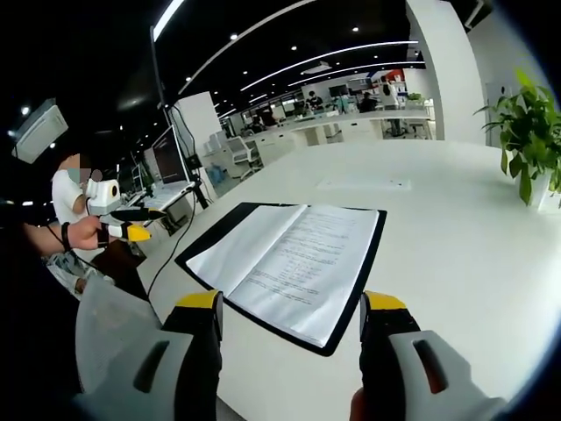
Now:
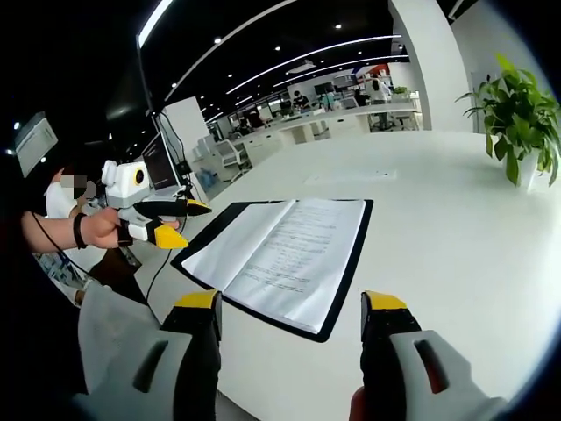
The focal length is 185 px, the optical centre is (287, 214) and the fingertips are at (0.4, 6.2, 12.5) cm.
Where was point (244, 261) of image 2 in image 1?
[252, 266]
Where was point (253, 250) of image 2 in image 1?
[261, 255]
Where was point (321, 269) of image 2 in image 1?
[331, 281]
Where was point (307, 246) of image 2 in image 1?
[317, 255]
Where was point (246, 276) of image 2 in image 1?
[253, 282]
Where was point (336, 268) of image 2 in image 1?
[346, 281]
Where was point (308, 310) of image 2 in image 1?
[316, 322]
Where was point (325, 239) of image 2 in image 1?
[337, 250]
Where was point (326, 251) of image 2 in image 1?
[337, 262]
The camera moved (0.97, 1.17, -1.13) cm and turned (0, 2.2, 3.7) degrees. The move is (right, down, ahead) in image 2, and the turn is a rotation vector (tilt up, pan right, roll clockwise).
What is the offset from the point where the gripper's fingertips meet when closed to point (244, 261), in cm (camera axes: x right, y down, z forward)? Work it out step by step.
In image 1: (252, 266)
Lens distortion: small
Corrected for the turn = (252, 266) rotated by (0, -2.2, -3.7) degrees = (248, 269)
Disparity in y = 269 - 261 = 8 px, too small to triangulate
Depth by eye ~ 34.9 cm
Right of the camera ~ -8.4 cm
Down from the camera ~ 9.3 cm
From the fingertips = (right, down, depth) - fingertips = (-8.4, 9.3, 34.9) - (0.4, 6.2, 12.5) = (-8.8, 3.1, 22.4) cm
If I closed now, would that point be between the fingertips? no
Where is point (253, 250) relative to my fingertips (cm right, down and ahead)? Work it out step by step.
In image 1: (261, 255)
Lens distortion: small
Corrected for the turn = (261, 255) rotated by (0, -2.2, -3.7) degrees = (256, 257)
Disparity in y = 257 - 250 = 7 px, too small to triangulate
Depth by eye ~ 37.1 cm
Right of the camera ~ -7.0 cm
Down from the camera ~ 7.4 cm
From the fingertips = (right, down, depth) - fingertips = (-7.0, 7.4, 37.1) - (0.4, 6.2, 12.5) = (-7.4, 1.2, 24.6) cm
If I closed now, would that point be between the fingertips? no
